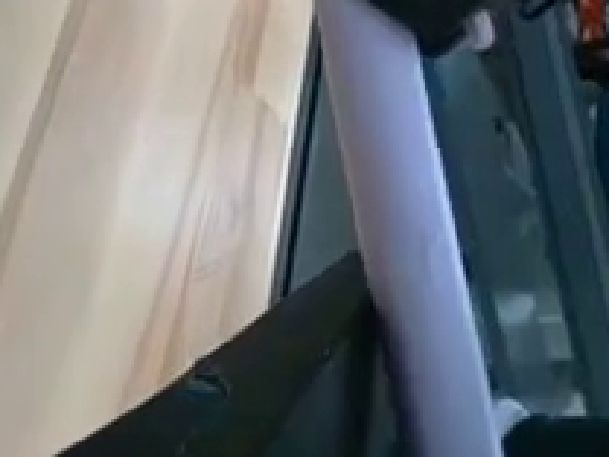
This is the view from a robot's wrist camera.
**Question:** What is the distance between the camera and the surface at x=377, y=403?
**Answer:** Close to 0.097 m.

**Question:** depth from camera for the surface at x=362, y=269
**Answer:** Somewhere near 0.096 m.

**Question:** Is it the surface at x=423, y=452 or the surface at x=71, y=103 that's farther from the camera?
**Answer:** The surface at x=71, y=103 is further.

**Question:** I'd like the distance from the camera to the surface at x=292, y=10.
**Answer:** Looks like 0.461 m.

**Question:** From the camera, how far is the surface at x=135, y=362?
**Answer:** Close to 0.343 m.

